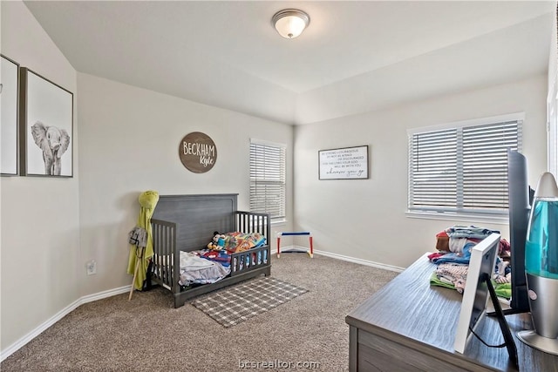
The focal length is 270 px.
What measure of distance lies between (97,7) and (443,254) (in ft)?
10.2

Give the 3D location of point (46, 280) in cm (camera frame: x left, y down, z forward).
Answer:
(197, 81, 226)

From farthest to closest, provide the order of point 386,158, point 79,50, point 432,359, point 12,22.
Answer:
point 386,158 → point 79,50 → point 12,22 → point 432,359

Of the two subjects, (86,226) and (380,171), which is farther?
(380,171)

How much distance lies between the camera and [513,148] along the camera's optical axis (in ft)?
9.41

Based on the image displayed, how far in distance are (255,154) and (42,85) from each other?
275 centimetres

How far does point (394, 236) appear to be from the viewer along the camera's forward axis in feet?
12.2

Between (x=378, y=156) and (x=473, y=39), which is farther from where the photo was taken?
(x=378, y=156)

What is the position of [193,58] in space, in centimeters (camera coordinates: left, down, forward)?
(91, -137, 286)

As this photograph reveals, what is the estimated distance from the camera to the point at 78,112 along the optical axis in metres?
2.66

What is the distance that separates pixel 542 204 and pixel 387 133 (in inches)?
123

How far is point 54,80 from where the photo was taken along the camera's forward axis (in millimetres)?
2336

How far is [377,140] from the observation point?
12.7 ft

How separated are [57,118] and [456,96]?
13.8 feet

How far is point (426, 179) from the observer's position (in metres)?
3.49

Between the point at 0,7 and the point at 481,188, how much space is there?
461 centimetres

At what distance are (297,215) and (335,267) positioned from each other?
1.33 metres

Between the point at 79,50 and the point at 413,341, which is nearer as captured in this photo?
the point at 413,341

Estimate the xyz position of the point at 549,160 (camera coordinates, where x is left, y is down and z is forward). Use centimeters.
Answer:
(-245, -23, 241)

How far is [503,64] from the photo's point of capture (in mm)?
2654

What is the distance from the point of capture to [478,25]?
2.29m

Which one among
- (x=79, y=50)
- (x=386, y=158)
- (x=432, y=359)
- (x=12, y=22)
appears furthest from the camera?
(x=386, y=158)

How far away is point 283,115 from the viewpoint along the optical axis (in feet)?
14.7
